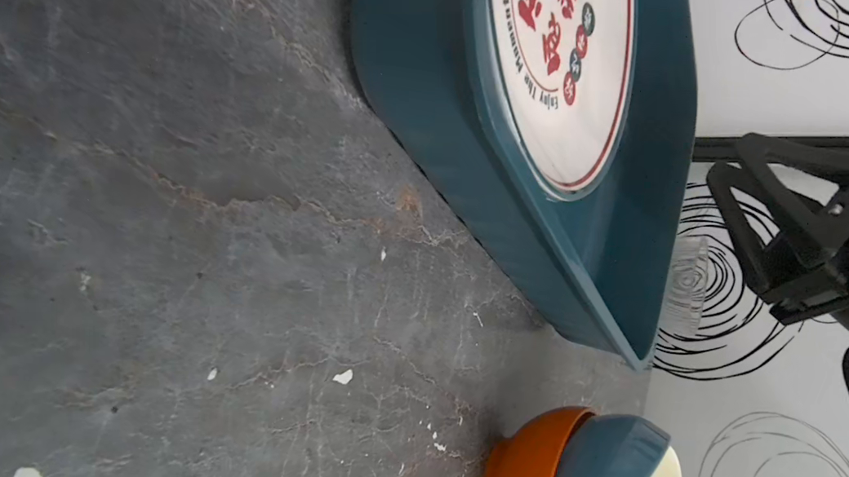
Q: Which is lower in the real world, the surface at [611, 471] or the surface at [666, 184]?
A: the surface at [666, 184]
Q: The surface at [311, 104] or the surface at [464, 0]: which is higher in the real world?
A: the surface at [464, 0]
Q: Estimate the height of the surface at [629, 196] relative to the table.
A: 30 mm
